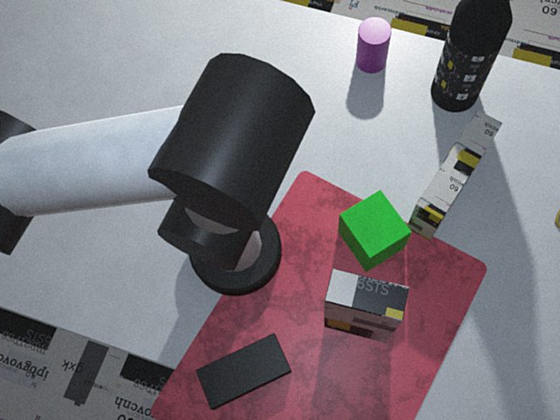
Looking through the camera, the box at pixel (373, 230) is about 791 millimeters away.
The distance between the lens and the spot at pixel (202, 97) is 460 millimeters.
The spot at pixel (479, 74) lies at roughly 832 millimeters from the camera.
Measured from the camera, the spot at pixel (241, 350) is 797 millimeters away.
